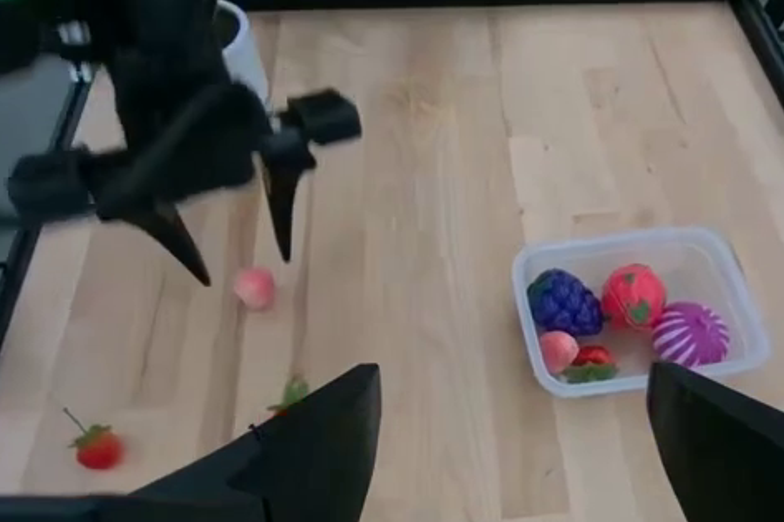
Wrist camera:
**Question:** To drag the small strawberry located at (100, 448) toward the middle of the image, which side of it do you hold, left or right?
**Answer:** right

**Question:** Suppose the small strawberry located at (100, 448) gets towed away from the pink fruit located at (254, 284). Which side of the small strawberry located at (100, 448) is at the front, left or right?
**Answer:** left

**Question:** With y growing downward, would a filter keeping objects whose y is smaller than the y of the small strawberry located at (100, 448) keep the pink fruit located at (254, 284)?
**Answer:** yes

**Question:** From the wrist camera's view, if the gripper slides left, is it moving away from or toward the pink fruit located at (254, 284)?
**Answer:** toward

